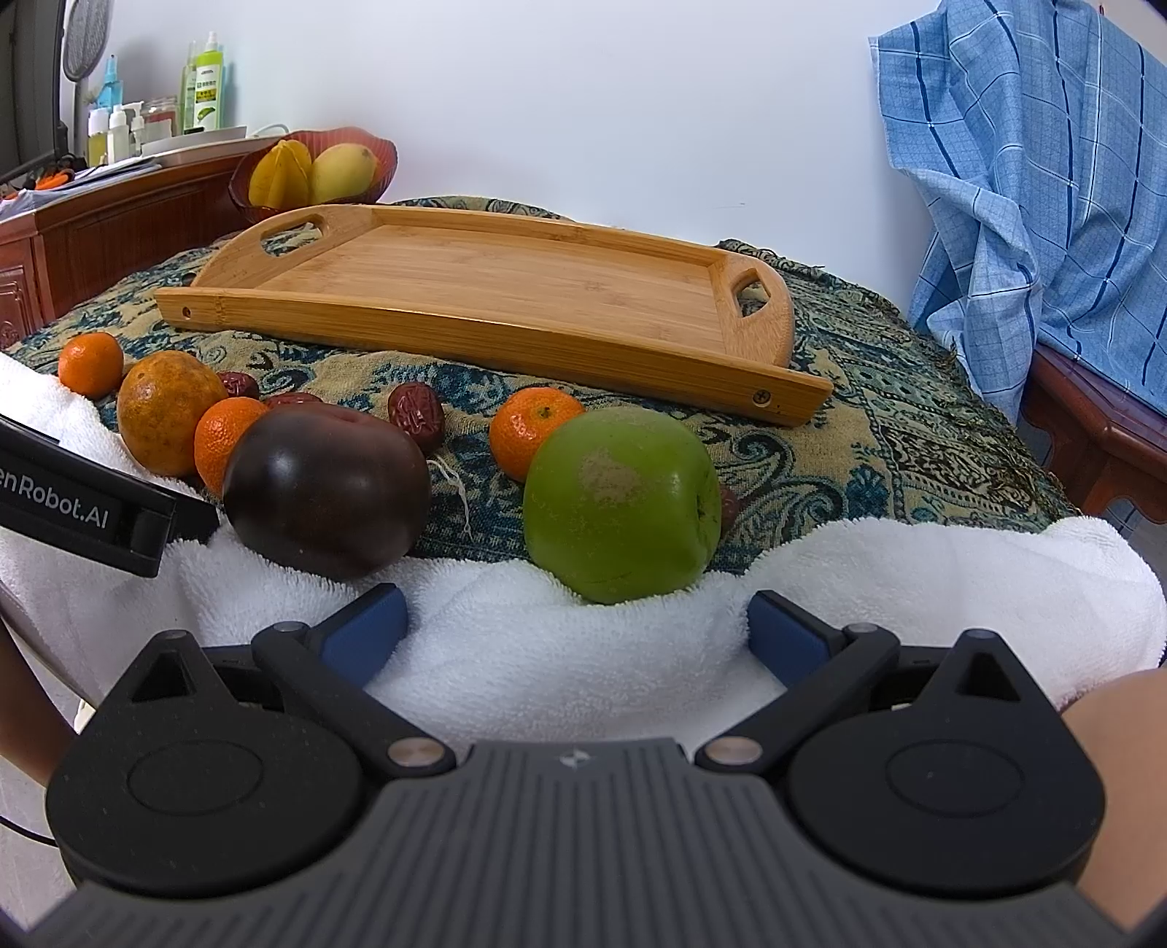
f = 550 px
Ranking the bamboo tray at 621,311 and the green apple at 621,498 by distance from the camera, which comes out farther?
the bamboo tray
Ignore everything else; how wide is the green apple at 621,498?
2.2 inches
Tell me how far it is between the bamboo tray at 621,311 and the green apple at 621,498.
7.9 inches
